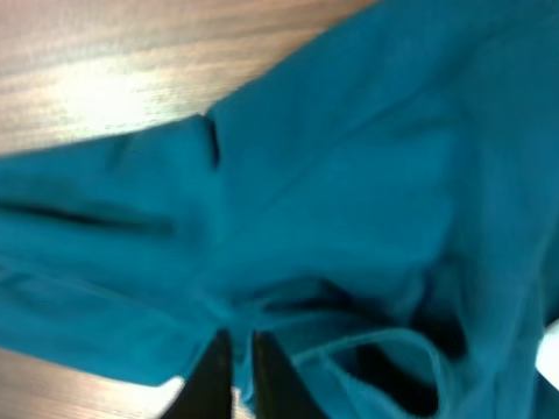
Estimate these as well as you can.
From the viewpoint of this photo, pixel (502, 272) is 199mm away.
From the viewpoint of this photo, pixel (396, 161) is 210mm away.
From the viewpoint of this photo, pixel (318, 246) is 229mm away.
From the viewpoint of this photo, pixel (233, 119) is 226mm away.
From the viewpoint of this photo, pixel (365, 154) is 213mm away.
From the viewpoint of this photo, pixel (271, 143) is 223mm away.
